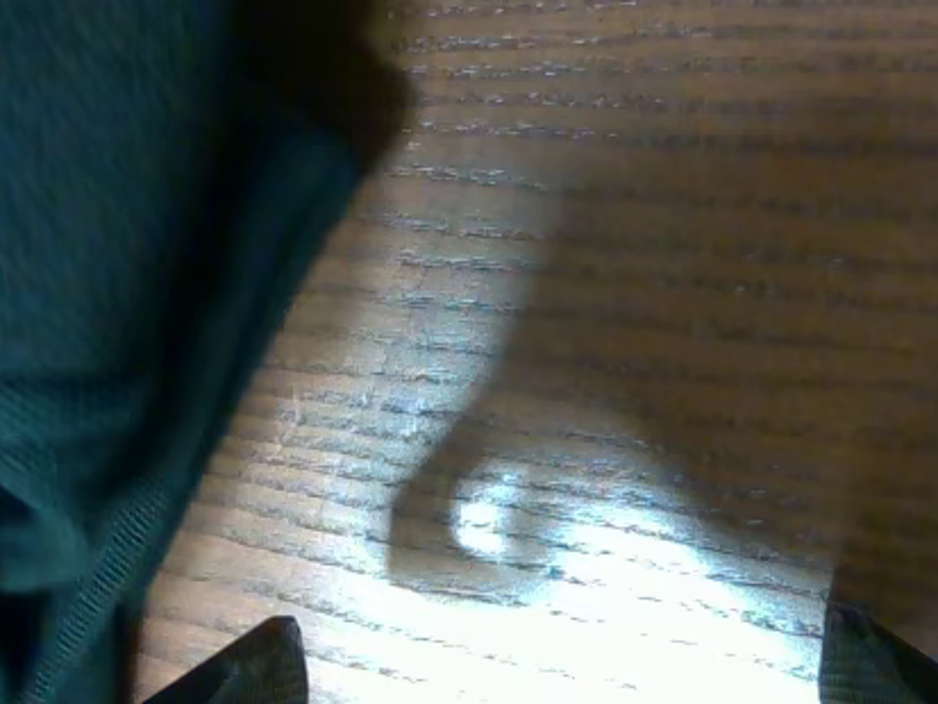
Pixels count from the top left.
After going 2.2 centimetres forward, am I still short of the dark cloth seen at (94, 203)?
Nope.
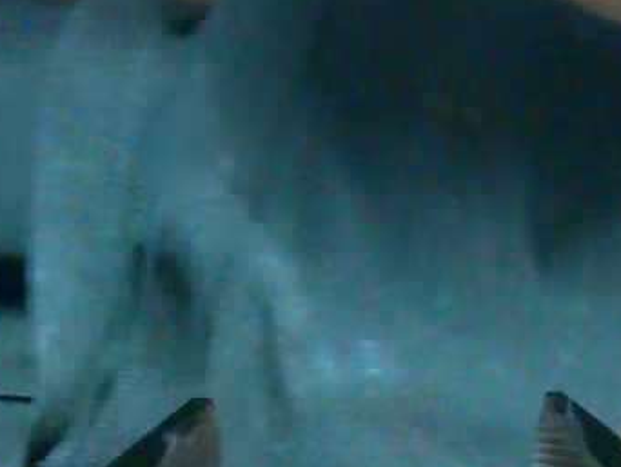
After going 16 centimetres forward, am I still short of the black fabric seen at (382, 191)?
Nope.
